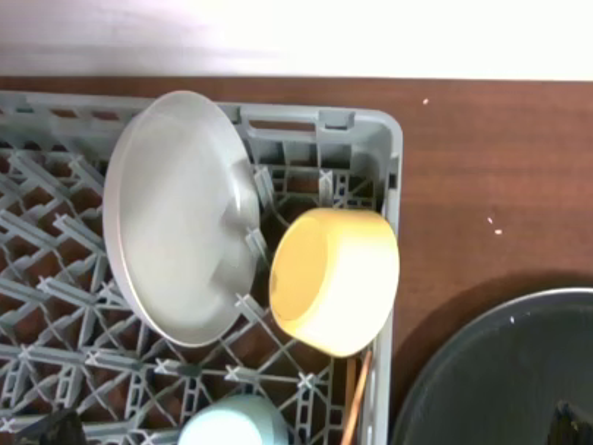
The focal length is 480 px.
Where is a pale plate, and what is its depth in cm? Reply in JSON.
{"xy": [180, 220], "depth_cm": 35.8}
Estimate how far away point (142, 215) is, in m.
0.31
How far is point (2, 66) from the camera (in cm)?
52.6
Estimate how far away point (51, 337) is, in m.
0.43
